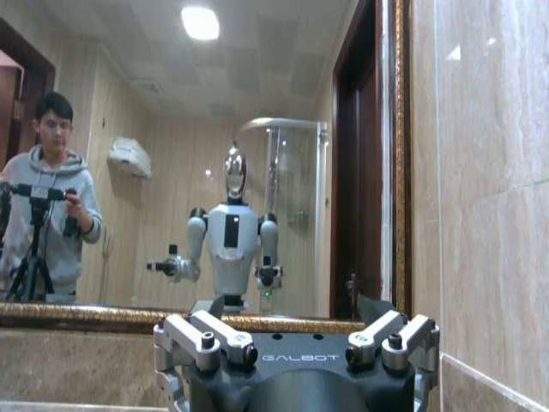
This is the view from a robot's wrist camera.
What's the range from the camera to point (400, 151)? It's 878 millimeters away.
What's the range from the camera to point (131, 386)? It's 649 millimeters away.
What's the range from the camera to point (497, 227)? It's 572 millimeters away.
